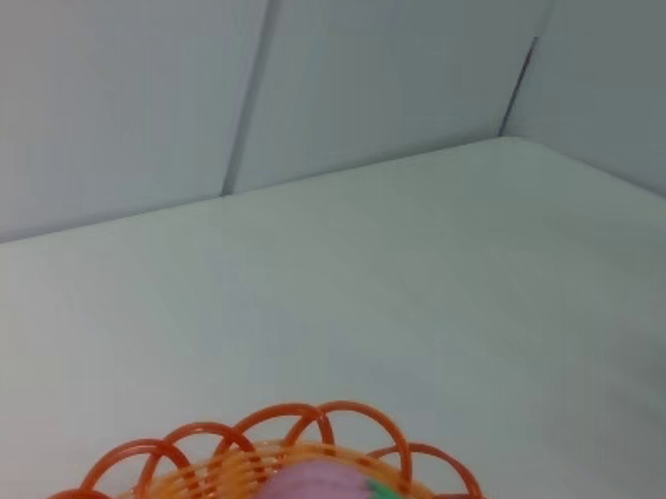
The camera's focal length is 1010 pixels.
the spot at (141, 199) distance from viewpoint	55 cm.
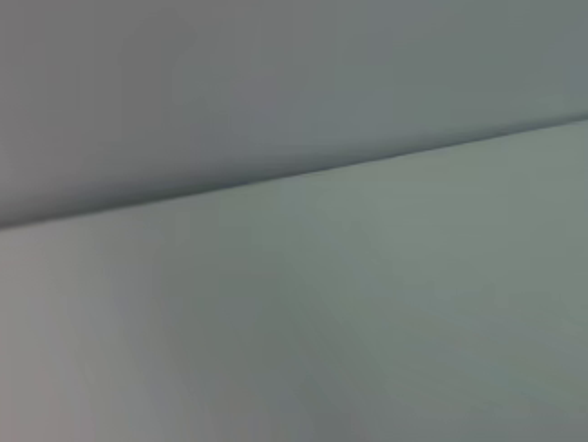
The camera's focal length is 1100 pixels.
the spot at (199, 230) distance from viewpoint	40 cm.
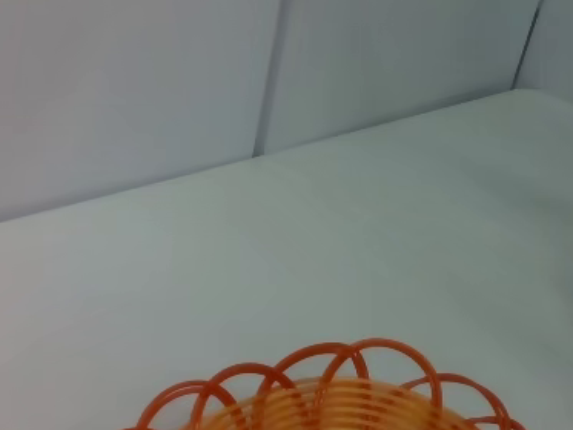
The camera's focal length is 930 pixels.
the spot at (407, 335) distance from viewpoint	44 cm.
